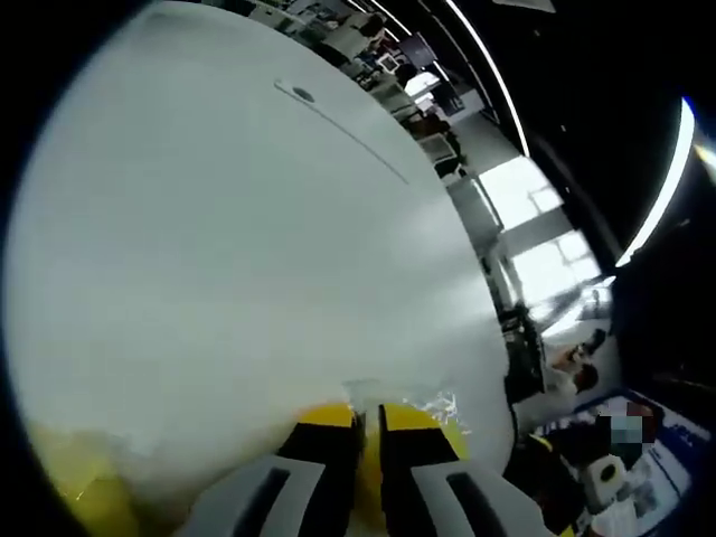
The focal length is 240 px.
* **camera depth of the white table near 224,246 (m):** 0.102
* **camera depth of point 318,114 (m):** 0.245
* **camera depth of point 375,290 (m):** 0.191
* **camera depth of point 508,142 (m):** 4.067
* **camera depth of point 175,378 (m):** 0.063
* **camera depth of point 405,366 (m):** 0.183
